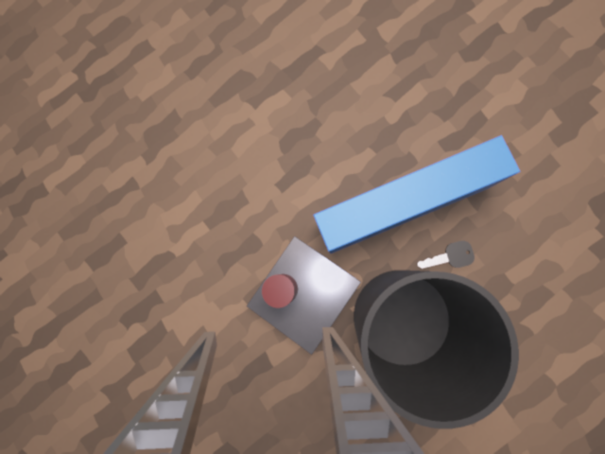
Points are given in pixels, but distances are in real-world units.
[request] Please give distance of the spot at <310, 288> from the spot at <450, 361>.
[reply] 14 cm
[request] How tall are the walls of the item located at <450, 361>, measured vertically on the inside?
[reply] 13 cm
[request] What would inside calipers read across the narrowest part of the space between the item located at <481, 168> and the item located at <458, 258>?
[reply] 4 cm
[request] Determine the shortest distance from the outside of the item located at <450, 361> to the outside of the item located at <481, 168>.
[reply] 4 cm
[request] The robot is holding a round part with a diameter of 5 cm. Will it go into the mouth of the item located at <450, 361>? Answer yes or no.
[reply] Yes
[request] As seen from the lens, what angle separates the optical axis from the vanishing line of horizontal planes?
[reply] 81 degrees
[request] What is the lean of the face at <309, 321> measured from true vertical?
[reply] 90 degrees
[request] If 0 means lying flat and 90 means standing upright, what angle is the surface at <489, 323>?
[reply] 90 degrees
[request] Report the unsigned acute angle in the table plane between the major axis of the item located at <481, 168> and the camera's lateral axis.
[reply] 22 degrees
